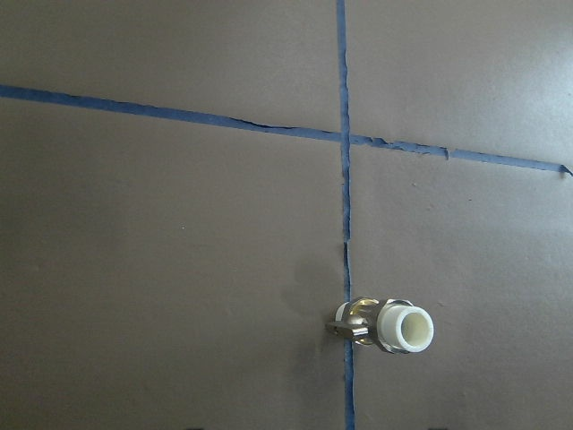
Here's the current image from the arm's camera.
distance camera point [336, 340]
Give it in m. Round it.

Close to 0.38m.

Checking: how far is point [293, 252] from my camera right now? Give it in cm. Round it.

I'd estimate 38cm.

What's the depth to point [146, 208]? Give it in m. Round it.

Close to 0.34m.

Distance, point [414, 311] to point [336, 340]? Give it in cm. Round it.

Close to 10cm.

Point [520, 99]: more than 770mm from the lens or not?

No

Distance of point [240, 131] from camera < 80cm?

Yes

